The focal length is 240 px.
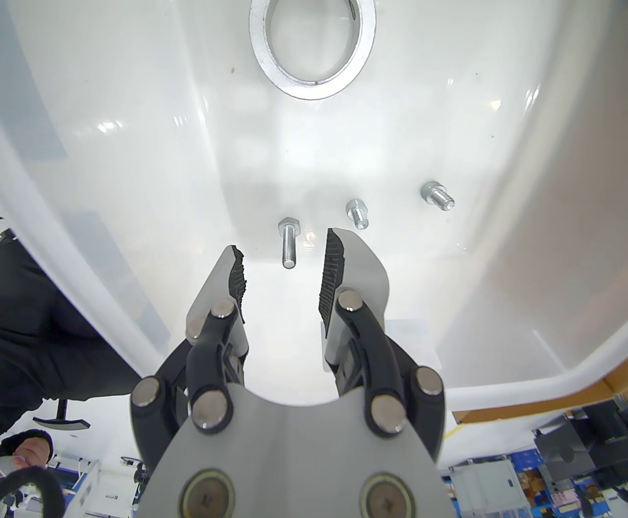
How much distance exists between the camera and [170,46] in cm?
10.2

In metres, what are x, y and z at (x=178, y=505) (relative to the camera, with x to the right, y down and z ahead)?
(-0.023, 0.050, 0.043)

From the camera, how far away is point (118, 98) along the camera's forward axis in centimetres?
11.5

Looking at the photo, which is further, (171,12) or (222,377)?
(171,12)

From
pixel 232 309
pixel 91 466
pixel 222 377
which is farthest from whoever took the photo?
pixel 91 466

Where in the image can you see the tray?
(123, 146)

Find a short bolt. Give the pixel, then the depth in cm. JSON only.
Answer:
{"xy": [356, 213], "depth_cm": 14.0}

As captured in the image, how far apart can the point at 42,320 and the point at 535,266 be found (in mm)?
1038

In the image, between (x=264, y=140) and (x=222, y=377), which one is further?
(x=264, y=140)

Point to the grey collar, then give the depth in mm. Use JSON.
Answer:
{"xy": [312, 45], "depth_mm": 99}

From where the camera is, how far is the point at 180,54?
0.340 ft

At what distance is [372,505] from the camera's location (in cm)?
4.3

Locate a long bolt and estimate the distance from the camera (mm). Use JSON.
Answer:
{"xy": [289, 242], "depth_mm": 139}

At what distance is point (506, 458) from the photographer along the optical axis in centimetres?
394.6

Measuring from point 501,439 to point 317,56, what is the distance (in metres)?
5.33

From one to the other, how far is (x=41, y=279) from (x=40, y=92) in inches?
29.00

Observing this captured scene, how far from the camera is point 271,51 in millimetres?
93

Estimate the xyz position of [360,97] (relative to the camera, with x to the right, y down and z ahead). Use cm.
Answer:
(3.1, -7.5, 11.1)

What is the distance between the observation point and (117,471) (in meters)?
3.52

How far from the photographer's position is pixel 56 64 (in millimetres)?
104

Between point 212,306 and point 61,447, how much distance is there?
6.64m
